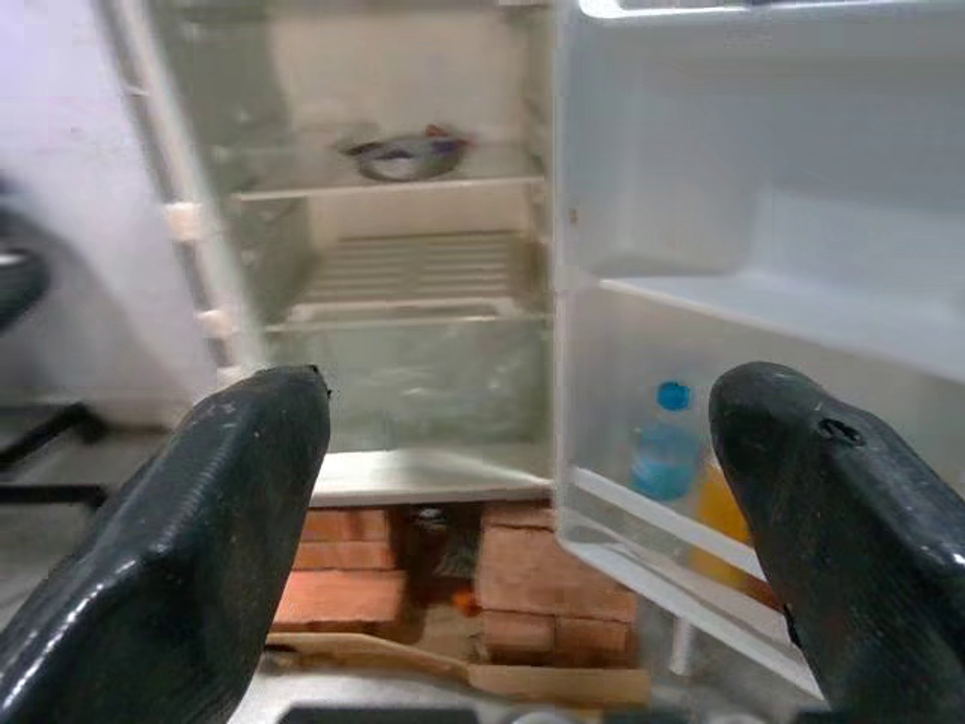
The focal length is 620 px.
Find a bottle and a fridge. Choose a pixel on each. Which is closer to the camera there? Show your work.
Bottle: at (668, 445), depth ≈ 59.3 cm
Fridge: at (638, 196), depth ≈ 53.8 cm
Comparison: 53.8 < 59.3
Closer to the camera: fridge
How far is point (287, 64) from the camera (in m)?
0.890
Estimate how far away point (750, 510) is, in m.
0.092
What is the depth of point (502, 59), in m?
0.894
